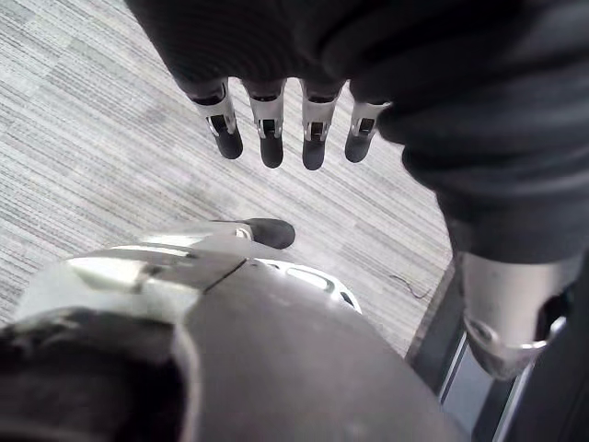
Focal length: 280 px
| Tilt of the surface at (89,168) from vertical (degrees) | 90 |
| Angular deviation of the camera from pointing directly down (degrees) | 12 |
